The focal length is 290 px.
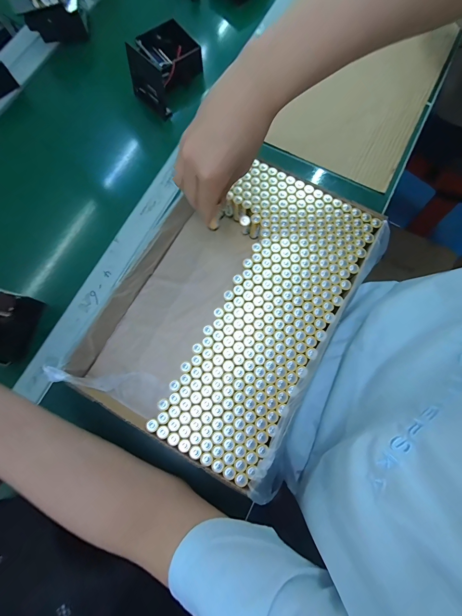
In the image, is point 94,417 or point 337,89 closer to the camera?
point 94,417

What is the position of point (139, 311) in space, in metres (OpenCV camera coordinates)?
(-0.127, 0.004, 0.404)

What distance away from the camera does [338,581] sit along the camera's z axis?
8.36 inches

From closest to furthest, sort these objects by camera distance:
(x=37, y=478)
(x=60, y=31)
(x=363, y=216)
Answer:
1. (x=37, y=478)
2. (x=363, y=216)
3. (x=60, y=31)

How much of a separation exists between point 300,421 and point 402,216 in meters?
1.158

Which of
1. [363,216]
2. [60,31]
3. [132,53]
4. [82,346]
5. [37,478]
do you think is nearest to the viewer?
[37,478]

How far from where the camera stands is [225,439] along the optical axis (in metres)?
0.324

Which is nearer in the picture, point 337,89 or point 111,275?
point 111,275

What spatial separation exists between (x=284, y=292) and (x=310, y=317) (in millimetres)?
44

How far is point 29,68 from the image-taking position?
524 millimetres

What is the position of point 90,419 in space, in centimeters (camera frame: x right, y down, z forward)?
(-18.4, 14.5, 37.7)

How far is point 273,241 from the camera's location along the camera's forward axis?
1.233 feet

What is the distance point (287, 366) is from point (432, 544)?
0.617ft

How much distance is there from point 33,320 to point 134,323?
5.37 inches

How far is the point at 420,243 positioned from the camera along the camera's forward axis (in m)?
0.939

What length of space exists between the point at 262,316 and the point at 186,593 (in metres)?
0.264

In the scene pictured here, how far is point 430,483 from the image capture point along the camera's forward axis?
0.202 metres

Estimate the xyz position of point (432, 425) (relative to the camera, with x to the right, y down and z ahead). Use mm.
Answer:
(160, 94, 230)

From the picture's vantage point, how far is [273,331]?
1.147 feet

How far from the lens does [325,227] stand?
1.250 feet

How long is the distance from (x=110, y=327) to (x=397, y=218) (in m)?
1.292

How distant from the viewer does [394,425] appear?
0.266m

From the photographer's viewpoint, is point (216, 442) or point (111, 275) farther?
point (111, 275)
